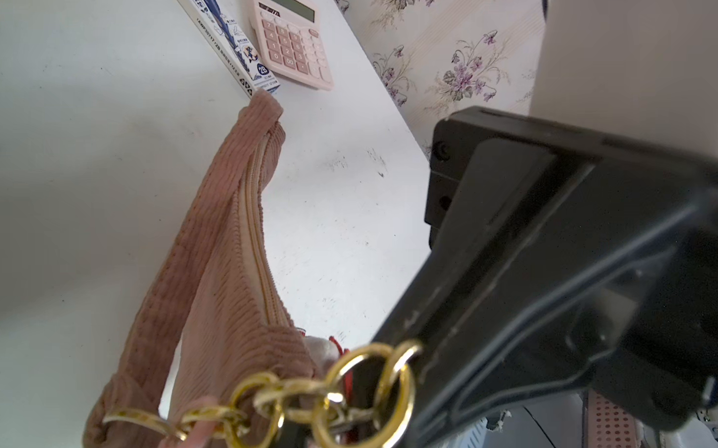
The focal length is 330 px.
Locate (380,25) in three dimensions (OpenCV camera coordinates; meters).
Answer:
(0.043, -0.409, 0.729)

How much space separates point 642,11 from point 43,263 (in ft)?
1.079

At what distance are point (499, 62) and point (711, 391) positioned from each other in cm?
67.0

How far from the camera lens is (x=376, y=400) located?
2.59 inches

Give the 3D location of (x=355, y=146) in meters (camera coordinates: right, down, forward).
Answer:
(-0.008, -0.115, 0.528)

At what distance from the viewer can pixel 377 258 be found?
471 mm

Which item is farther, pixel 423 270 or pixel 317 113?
pixel 317 113

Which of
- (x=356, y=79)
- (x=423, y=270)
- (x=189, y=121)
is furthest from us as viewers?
(x=356, y=79)

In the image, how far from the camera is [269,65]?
421 millimetres

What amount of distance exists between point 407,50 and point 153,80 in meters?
0.547

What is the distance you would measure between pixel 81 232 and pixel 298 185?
0.742 feet

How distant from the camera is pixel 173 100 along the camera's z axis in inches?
13.12

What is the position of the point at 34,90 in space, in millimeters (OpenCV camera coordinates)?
(-266, -102, 250)

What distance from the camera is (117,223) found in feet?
0.849

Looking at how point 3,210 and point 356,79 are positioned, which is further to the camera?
point 356,79

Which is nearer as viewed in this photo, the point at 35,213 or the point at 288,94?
the point at 35,213

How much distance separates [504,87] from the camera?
0.659m

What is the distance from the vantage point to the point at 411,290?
0.250 ft

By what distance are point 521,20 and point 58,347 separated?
759mm

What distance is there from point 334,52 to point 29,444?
1.961ft

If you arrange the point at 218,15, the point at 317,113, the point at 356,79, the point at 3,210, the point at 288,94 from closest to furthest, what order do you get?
the point at 3,210, the point at 218,15, the point at 288,94, the point at 317,113, the point at 356,79

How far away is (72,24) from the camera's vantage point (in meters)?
0.289

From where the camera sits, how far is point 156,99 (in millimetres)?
321
